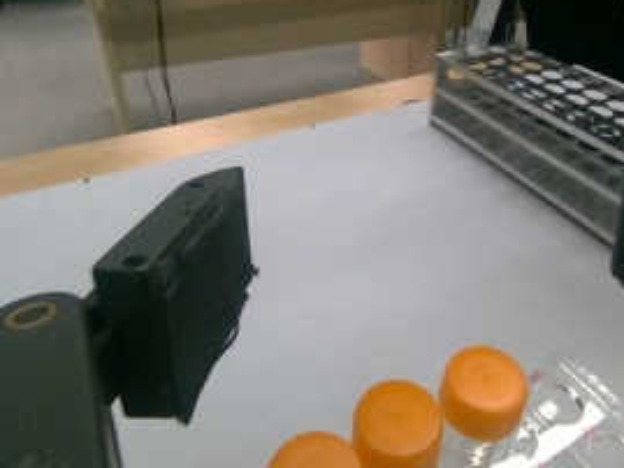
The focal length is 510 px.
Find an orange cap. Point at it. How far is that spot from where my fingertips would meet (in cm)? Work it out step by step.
Where the fingertips would meet: at (424, 198), depth ≈ 11.2 cm
Orange cap: at (395, 415), depth ≈ 11.4 cm
Ahead = object depth − fingertip depth = 11.4 − 11.2 = 0.2 cm
Right of the fingertips ≈ -0.6 cm
Down from the fingertips ≈ 4.9 cm
Straight-line distance = √(ahead² + right² + down²) = √(0.2² + (-0.6)² + 4.9²) = 4.9 cm
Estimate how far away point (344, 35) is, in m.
1.739
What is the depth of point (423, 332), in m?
0.291
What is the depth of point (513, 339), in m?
0.289
